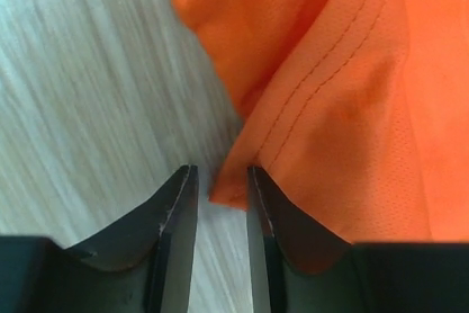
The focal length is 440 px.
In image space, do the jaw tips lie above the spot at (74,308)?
yes
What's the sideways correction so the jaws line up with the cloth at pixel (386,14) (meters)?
right: 0.045 meters
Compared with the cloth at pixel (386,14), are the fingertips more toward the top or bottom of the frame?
bottom
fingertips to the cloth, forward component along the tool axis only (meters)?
0.016 meters
